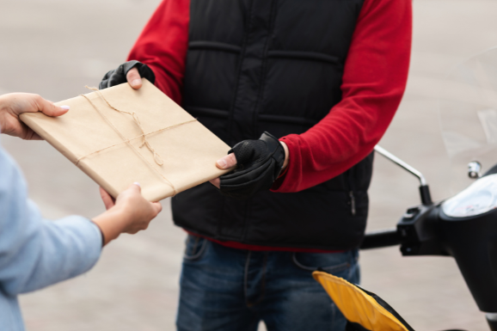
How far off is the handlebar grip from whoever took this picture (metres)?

1.87

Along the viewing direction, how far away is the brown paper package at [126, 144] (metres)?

1.48

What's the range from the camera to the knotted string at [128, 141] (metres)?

1.48

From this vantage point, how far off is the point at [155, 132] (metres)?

1.53

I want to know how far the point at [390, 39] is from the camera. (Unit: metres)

1.71

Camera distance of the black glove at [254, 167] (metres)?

1.53

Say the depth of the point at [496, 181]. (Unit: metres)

1.65

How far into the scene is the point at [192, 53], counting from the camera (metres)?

1.83

